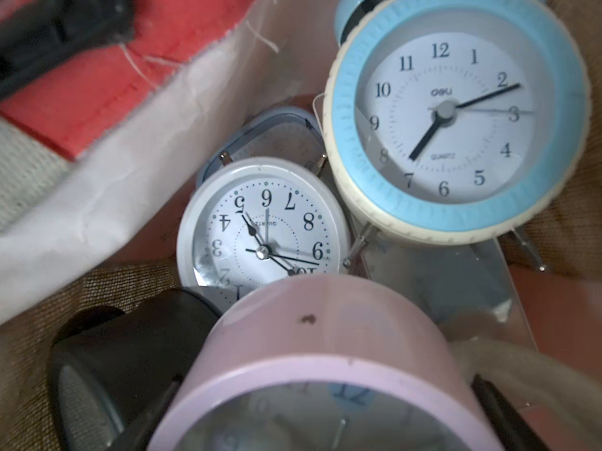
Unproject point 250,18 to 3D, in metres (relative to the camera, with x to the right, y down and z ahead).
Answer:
(-0.014, -0.053, 0.089)

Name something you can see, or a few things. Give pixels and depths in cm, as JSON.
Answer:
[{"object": "pink alarm clock", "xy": [321, 336], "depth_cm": 6.6}]

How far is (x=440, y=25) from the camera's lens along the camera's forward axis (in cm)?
10.7

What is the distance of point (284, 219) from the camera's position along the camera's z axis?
154 mm

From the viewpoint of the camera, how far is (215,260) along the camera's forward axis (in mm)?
159

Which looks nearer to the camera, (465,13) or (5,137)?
(5,137)

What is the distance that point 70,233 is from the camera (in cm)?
10.9

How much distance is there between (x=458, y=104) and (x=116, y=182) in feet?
0.38

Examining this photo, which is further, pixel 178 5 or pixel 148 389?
pixel 148 389

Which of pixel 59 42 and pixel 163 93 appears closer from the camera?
pixel 59 42

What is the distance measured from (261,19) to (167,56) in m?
0.03

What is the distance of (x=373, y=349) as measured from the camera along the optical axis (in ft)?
0.21

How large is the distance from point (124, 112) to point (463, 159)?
4.19 inches

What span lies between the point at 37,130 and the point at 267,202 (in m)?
0.09

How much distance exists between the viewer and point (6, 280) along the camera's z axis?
10.9cm

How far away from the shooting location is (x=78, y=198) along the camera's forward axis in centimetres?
10.3

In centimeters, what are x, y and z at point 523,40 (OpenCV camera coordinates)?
(6.9, -5.4, 9.9)

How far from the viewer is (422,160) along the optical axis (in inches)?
4.36
